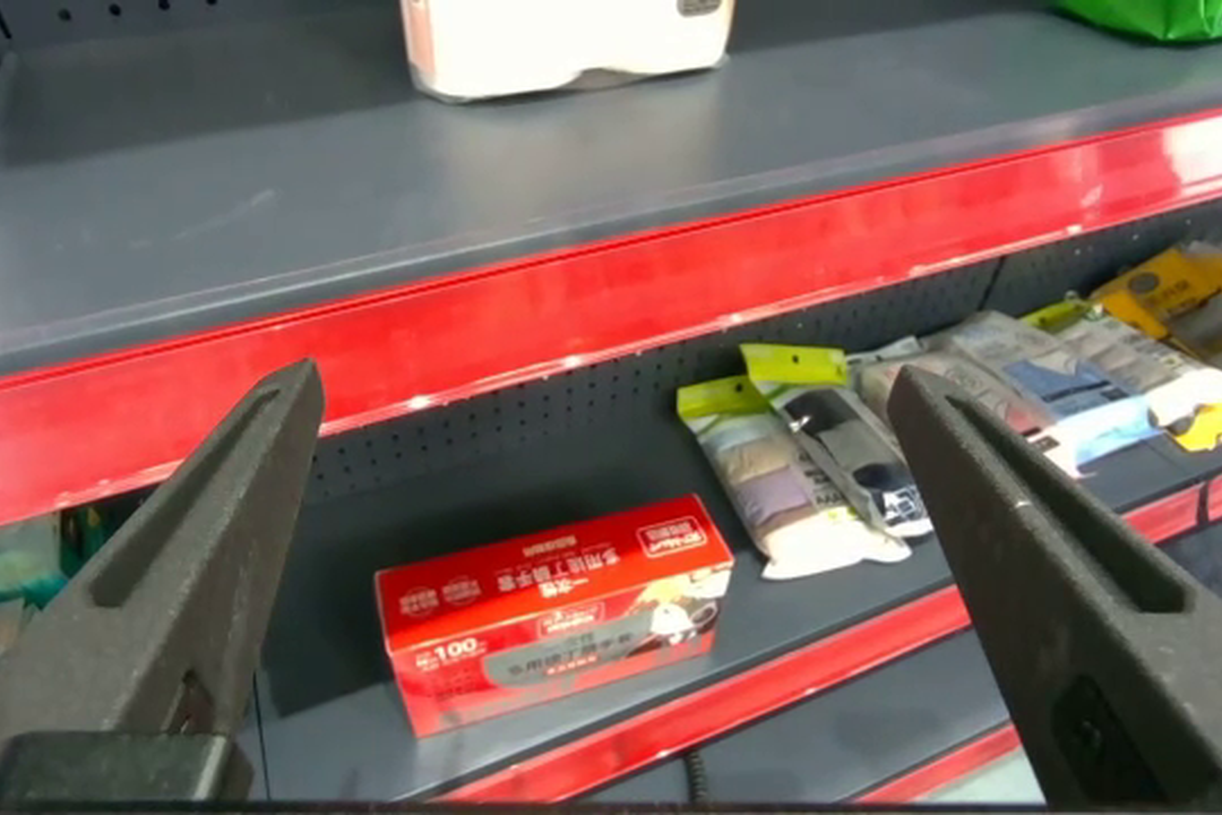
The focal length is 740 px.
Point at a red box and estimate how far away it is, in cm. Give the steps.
Position in the image: (553, 612)
Edges: (388, 658), (732, 559)
Span in pixels = √((732 − 388)² + (658 − 559)²) = 358 px
Physical span ≈ 24.3 cm
Distance = focal length × physical span ÷ span in pixels = 740 × 24.3 ÷ 358 = 50.2 cm
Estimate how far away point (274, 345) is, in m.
0.231
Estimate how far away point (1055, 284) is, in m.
0.911
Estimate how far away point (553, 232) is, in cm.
25.2
